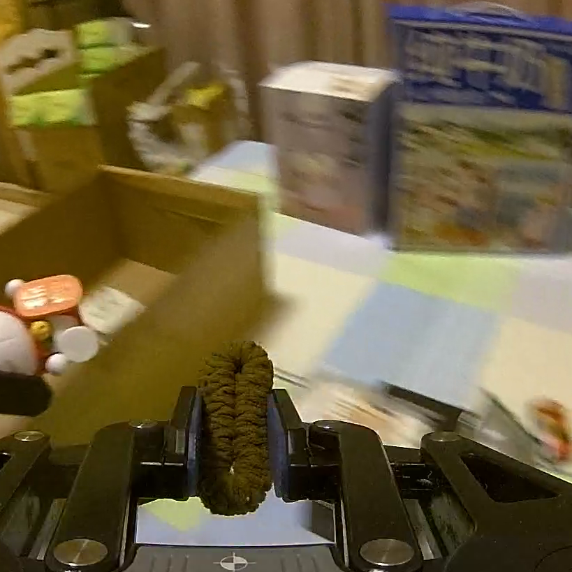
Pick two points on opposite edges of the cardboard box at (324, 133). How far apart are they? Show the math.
True size ~ 20.7 cm
Edges: (317, 223), (330, 63)
Size in pixels = sqrt((330 - 317)**2 + (223 - 63)**2) = 161 px
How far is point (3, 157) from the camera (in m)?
1.71
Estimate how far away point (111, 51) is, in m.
1.48
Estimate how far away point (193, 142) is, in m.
1.30
